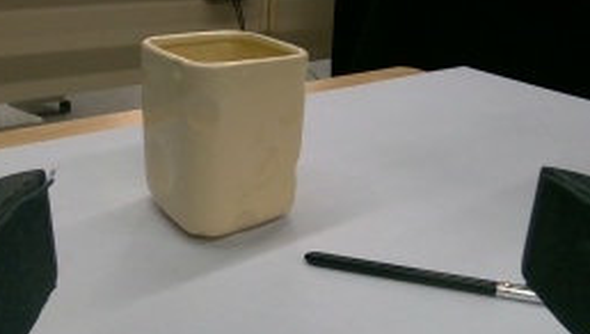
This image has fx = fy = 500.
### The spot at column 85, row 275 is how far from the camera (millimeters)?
255 millimeters

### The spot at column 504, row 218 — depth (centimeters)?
35.7 centimeters

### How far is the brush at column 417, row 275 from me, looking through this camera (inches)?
11.0 inches

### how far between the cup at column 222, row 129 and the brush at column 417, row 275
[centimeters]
13.2 centimeters

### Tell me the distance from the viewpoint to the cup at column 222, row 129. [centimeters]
26.2 centimeters

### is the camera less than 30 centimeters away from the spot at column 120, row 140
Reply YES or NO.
NO

